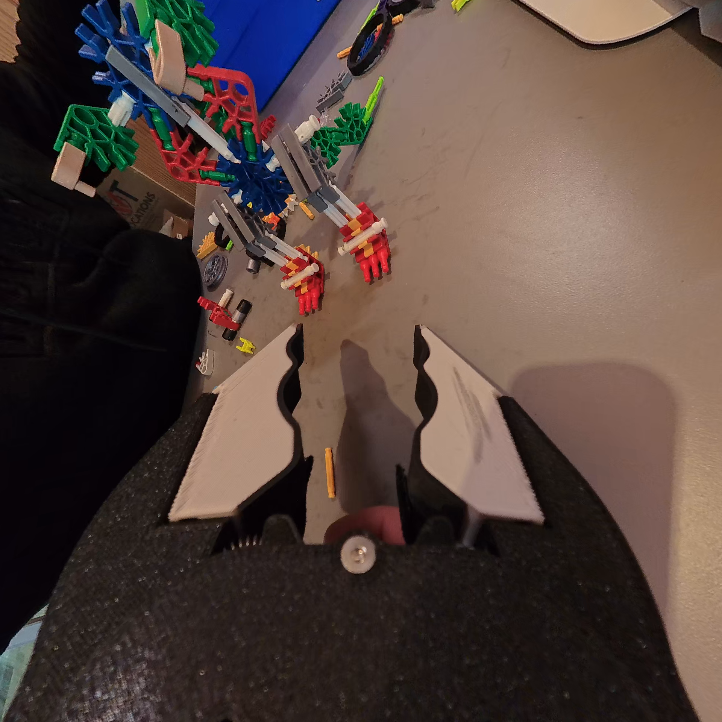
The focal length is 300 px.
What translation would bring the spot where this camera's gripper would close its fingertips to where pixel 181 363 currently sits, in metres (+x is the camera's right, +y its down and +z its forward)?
(-0.180, 0.017, 0.151)

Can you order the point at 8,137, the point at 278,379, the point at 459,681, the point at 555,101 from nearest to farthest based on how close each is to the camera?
the point at 459,681 < the point at 278,379 < the point at 555,101 < the point at 8,137

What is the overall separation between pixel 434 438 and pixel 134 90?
0.588 ft

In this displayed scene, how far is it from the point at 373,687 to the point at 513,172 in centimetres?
18.5

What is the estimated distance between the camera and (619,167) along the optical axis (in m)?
0.119

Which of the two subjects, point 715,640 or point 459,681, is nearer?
point 459,681

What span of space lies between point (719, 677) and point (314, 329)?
0.207 m

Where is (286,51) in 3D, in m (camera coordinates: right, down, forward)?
(-0.080, -0.332, 0.325)

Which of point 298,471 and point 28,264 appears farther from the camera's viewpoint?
point 28,264

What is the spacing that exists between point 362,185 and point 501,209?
0.353ft

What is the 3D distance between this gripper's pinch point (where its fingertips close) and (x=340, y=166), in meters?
0.162

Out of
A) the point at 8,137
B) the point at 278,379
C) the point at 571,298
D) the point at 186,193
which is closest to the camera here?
the point at 278,379

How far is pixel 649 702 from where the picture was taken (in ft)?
0.132

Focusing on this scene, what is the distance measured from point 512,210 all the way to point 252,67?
0.359 meters

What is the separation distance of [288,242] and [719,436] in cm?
26.3

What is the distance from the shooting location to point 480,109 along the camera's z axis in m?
0.168

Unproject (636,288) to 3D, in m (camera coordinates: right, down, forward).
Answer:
(0.098, -0.026, 0.107)

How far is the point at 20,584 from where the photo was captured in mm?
197

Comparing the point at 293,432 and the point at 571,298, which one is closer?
the point at 293,432

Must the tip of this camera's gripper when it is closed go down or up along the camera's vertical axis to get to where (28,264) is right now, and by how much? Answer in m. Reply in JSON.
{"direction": "up", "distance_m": 0.056}

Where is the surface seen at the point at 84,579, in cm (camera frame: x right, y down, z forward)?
(-4.7, 3.7, 5.1)

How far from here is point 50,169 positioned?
27.4cm

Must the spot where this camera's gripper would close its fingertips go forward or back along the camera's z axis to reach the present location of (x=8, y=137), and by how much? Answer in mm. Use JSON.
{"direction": "forward", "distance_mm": 110}

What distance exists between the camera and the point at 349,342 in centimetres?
18.4

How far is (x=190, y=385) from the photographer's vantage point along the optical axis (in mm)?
303

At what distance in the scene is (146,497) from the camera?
2.50 inches

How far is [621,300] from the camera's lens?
0.109 metres
